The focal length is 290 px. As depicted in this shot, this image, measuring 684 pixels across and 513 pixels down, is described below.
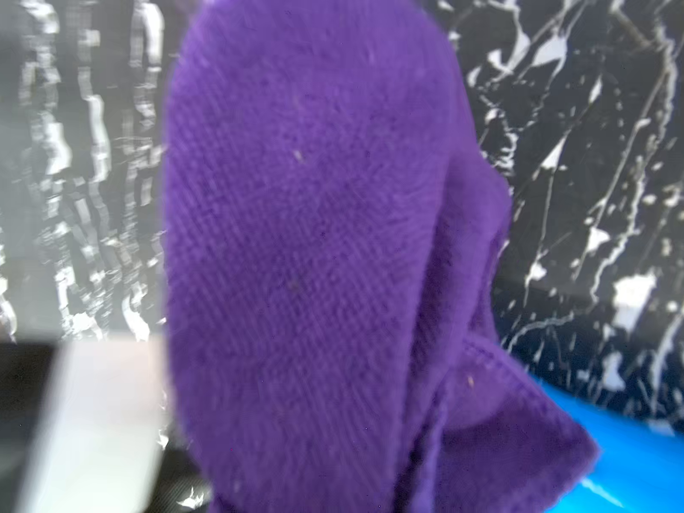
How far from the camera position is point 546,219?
0.354ft

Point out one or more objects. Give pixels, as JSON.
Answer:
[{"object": "cloth", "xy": [311, 266]}]

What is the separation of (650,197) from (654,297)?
3.3 cm

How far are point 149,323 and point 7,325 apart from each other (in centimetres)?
23.8

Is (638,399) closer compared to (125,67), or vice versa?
(638,399)

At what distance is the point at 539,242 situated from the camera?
0.362 ft

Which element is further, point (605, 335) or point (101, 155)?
point (101, 155)

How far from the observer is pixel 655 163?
0.308 ft

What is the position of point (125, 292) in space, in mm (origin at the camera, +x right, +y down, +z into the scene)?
(-160, 25, 212)

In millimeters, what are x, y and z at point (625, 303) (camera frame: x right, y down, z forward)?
(103, 16, 104)

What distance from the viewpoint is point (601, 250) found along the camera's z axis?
10.4 centimetres

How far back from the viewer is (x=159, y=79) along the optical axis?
0.16 m

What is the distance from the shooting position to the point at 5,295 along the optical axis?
28.9 cm

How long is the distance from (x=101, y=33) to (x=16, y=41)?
0.09m

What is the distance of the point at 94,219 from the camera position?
0.681 feet

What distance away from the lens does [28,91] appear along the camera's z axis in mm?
203

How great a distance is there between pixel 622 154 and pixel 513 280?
5.1 cm
